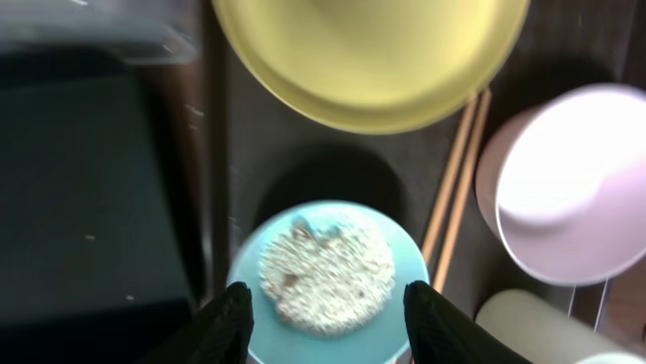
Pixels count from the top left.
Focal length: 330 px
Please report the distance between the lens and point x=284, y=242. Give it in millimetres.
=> 229 mm
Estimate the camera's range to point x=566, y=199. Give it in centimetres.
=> 24.0 cm
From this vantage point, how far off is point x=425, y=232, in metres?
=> 0.241 m
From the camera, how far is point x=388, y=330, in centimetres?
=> 22.3 cm
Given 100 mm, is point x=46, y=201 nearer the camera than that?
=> no
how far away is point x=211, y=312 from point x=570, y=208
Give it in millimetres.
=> 266 mm
